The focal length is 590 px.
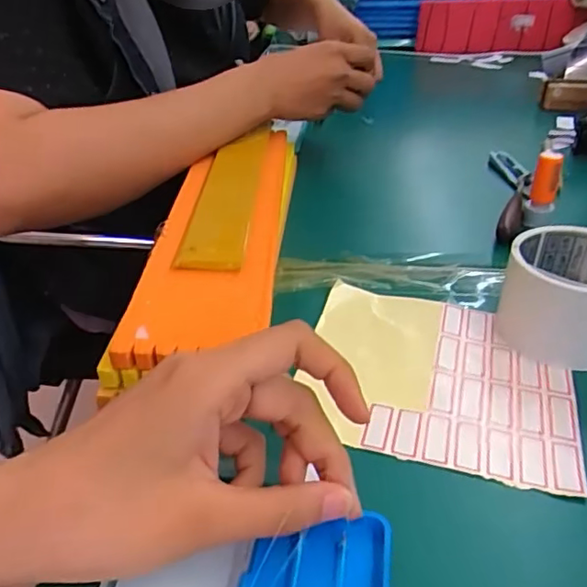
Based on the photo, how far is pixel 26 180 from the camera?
42.1 centimetres

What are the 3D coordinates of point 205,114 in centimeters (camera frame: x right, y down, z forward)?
(-7.6, -15.4, 50.2)

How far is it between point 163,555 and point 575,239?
30.4 cm

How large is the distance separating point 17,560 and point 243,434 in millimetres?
101

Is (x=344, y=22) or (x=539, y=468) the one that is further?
(x=344, y=22)

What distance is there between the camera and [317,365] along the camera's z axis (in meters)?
0.24

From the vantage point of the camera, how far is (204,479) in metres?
0.22

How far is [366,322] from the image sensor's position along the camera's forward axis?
38.4 centimetres

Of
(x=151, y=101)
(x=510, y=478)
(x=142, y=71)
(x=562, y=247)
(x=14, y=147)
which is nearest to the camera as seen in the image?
(x=510, y=478)

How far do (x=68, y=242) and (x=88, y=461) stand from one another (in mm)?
561

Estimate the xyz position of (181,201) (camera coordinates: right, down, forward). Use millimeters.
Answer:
(-86, -70, 447)

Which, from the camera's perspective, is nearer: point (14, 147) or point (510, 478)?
point (510, 478)

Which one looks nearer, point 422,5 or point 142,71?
point 142,71

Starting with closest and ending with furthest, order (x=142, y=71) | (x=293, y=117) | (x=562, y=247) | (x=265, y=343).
1. (x=265, y=343)
2. (x=562, y=247)
3. (x=293, y=117)
4. (x=142, y=71)

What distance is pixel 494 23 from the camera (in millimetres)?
983

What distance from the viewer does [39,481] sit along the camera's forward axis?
21.3 centimetres

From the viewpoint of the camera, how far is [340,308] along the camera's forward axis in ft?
1.29

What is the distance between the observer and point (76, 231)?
0.71 m

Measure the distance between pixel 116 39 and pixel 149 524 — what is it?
0.52 metres

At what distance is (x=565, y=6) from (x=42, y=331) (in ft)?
3.14

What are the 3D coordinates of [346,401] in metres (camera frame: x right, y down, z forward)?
(0.021, 0.044, 0.238)

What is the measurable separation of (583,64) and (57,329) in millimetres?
806

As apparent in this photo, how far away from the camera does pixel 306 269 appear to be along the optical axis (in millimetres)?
426
